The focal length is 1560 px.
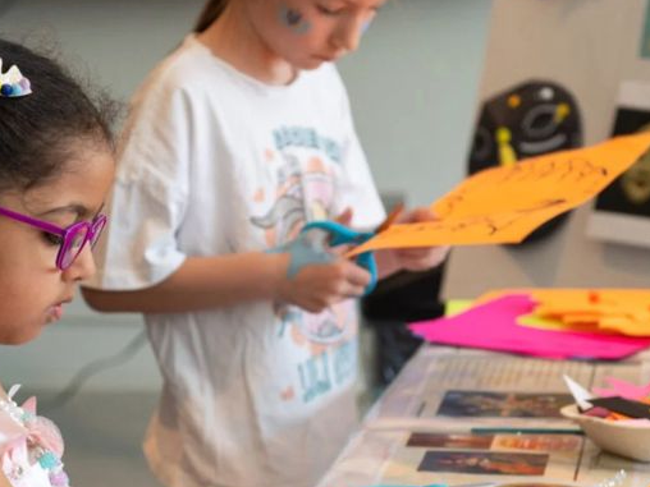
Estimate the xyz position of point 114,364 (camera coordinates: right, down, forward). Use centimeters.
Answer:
(-68, 39, 502)

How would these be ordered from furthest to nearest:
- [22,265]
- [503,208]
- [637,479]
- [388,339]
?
1. [388,339]
2. [503,208]
3. [637,479]
4. [22,265]

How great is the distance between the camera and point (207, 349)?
183 cm

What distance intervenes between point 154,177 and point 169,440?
333 mm

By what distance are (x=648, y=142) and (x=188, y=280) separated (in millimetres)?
537

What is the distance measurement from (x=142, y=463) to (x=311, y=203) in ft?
7.21

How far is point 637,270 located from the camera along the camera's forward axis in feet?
7.81

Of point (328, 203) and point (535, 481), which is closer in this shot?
point (535, 481)

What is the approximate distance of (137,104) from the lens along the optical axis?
1787mm

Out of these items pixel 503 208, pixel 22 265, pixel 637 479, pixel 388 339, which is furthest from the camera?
pixel 388 339

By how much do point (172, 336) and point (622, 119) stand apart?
91 cm

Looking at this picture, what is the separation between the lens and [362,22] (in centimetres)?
176

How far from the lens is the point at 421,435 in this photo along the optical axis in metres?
1.53

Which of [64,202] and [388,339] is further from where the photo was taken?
[388,339]

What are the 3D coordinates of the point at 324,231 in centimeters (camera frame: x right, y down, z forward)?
(0, -1, 178)

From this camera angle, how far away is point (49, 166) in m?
1.08

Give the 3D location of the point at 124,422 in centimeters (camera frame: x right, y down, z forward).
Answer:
(-56, 51, 438)

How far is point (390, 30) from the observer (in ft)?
15.8

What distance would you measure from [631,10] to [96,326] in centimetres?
325

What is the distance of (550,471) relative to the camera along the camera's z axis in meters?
1.38

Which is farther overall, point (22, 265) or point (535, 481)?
point (535, 481)

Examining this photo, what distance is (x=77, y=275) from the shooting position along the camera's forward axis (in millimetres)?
1113

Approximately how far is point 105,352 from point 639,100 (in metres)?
3.04
